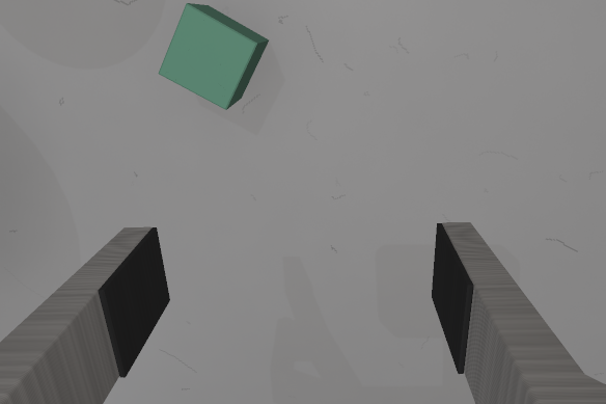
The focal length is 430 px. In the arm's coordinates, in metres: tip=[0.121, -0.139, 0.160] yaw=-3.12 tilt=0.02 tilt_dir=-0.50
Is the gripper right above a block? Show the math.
Block: at (212, 55)
Going straight down, the gripper lands at: (318, 148)
Gap right in the image ≈ -0.037 m
Gap up in the image ≈ 0.045 m
Image right, in the arm's axes = (cos(yaw), sin(yaw)) = (cos(-3.12), sin(-3.12)) = (-1.000, -0.022)
Image up, in the arm's axes = (-sin(yaw), cos(yaw)) = (0.022, -1.000)
Move = gap right × image right + gap up × image up = -0.037 × (-1.000, -0.022) + 0.045 × (0.022, -1.000) = (0.038, -0.044) m
New position = tip + move = (0.121, -0.139) + (0.038, -0.044) = (0.159, -0.183) m
Distance to move = √(0.038² + (-0.044)²) = 0.058 m
Lined up (within 0.02 m)? 0.058 ≥ 0.02, so no
